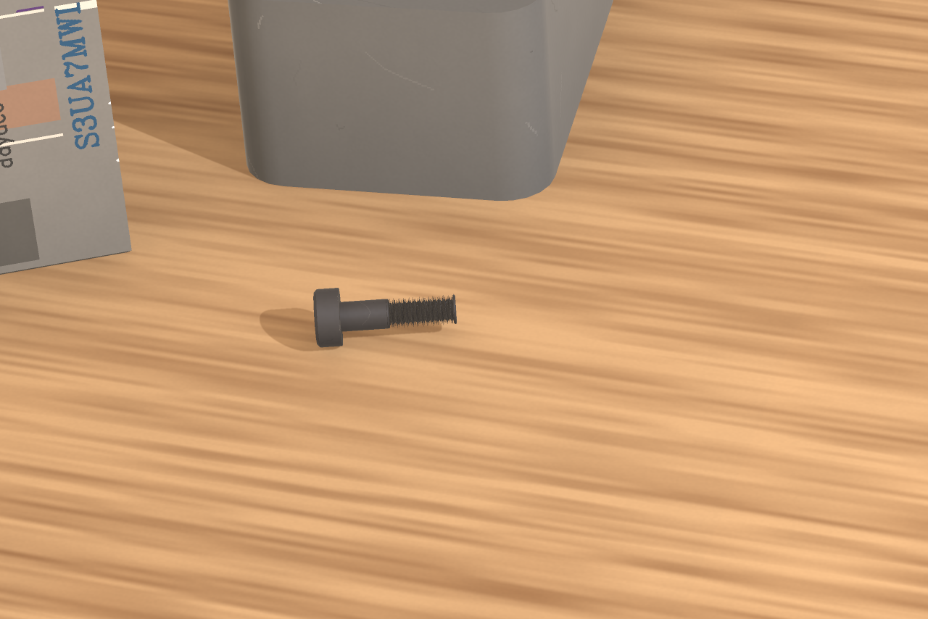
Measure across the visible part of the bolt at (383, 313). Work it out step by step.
True span: about 2.7 cm
Opposite edges: (314, 318), (455, 309)
Span in the image = sqrt((455 - 314)^2 + (318 - 309)^2) = 141 px
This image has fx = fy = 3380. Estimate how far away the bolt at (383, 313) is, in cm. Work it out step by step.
Distance from the camera = focal length * true span / span in the image = 3380 * 2.7 / 141 = 64.7 cm
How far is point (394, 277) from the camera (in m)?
0.676
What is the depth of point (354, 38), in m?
0.680
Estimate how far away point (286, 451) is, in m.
0.632
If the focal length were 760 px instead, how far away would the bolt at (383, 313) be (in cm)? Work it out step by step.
Distance from the camera = focal length * true span / span in the image = 760 * 2.7 / 141 = 14.6 cm
